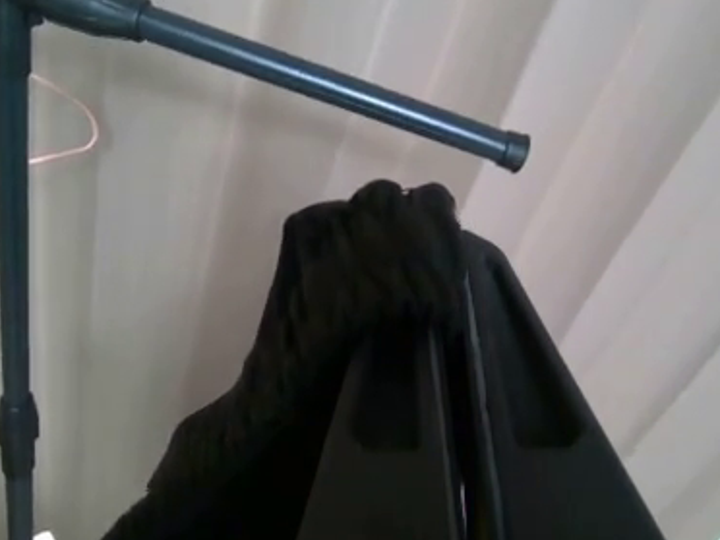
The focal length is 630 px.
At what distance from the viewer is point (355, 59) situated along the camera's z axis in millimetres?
624

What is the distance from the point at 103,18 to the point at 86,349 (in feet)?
2.062

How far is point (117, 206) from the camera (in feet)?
2.436

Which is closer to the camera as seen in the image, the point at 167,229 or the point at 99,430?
the point at 167,229

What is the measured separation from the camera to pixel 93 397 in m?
0.933

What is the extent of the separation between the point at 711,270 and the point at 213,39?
624mm

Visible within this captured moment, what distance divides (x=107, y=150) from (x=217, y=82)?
0.151 meters

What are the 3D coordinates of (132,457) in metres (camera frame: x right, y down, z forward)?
(-0.371, 0.308, 1.039)

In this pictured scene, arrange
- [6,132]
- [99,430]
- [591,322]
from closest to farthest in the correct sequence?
[6,132]
[591,322]
[99,430]

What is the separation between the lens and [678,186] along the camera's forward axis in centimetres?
65.8

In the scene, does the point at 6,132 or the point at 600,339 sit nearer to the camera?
the point at 6,132

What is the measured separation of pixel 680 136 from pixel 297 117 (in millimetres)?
397

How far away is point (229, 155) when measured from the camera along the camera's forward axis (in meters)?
0.713

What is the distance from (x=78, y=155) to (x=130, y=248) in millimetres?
122

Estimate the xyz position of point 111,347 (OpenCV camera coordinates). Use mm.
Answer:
(-338, 106, 872)

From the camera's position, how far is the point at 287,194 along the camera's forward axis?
724 mm

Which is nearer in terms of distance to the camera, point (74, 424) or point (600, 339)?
point (600, 339)

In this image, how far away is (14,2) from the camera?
0.360m

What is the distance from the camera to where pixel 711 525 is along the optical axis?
989 mm

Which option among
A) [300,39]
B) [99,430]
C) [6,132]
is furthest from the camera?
[99,430]

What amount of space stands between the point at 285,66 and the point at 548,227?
1.412 ft

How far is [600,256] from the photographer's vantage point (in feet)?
2.363

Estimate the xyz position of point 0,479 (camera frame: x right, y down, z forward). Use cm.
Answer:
(-61.9, 36.2, 110.2)
